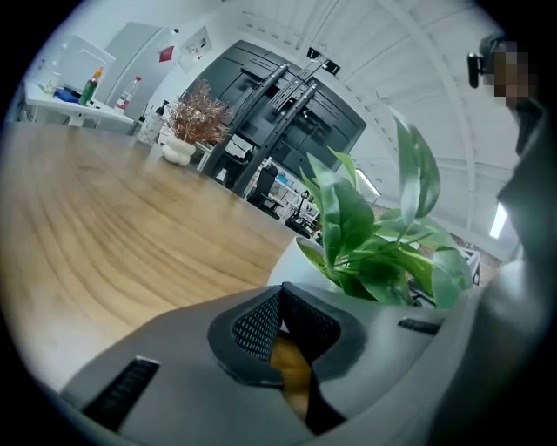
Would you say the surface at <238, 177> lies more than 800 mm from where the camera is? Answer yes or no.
Yes
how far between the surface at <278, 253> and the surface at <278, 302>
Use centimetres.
20.4 cm
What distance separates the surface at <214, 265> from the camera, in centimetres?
14.8 cm
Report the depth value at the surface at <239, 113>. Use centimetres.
54.0 cm
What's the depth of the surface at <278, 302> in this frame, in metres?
0.096 m
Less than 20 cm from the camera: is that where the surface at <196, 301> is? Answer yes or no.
Yes
